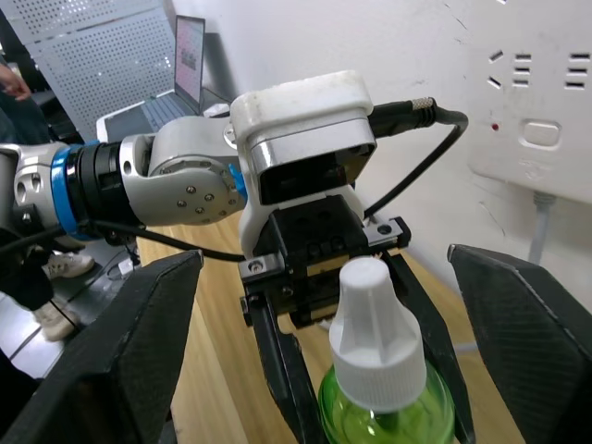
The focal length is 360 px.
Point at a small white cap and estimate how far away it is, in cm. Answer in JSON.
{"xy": [375, 335], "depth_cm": 9.6}
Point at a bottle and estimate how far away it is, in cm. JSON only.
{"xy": [383, 395], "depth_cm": 9.9}
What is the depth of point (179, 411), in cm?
32.8
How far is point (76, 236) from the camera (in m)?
0.217
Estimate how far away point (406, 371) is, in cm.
9.8
